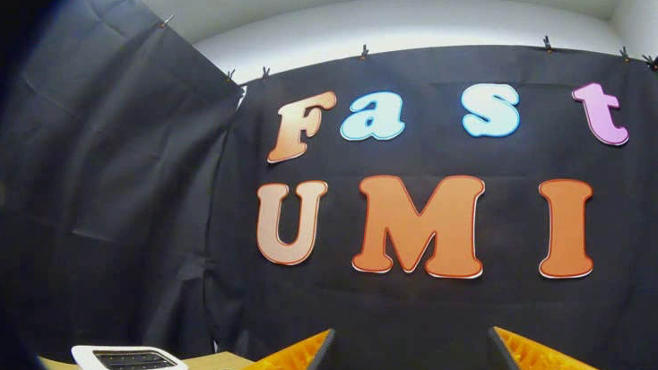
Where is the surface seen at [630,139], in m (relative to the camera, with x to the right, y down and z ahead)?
(0.909, -0.210, 0.546)

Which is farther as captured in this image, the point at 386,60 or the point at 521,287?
the point at 386,60

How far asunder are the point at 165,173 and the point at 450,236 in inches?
43.47

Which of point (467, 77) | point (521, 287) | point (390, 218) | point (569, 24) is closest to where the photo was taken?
point (521, 287)

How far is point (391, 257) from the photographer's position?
2.581 ft

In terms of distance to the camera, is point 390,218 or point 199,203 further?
point 199,203

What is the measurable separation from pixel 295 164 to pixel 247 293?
0.600 m

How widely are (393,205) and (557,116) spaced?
2.087 ft

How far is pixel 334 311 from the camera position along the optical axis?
816mm

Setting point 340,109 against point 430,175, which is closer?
point 430,175

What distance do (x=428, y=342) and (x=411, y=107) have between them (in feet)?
2.873

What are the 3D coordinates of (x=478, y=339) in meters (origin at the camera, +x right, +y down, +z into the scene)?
(0.354, 0.452, 0.577)

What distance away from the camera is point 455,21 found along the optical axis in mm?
1340

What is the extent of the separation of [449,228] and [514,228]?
0.585 feet

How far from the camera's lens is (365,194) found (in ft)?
2.987

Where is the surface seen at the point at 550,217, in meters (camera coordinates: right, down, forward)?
(0.581, 0.089, 0.614)

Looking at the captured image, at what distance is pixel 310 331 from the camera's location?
843 millimetres

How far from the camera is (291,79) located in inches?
55.25

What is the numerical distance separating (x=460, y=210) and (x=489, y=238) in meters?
0.122

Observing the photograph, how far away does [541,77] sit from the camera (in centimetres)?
79.7

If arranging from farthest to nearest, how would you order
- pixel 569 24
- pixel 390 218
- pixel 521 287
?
pixel 569 24
pixel 390 218
pixel 521 287

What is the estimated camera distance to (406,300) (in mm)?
717

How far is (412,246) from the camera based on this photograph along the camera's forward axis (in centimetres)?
76.6
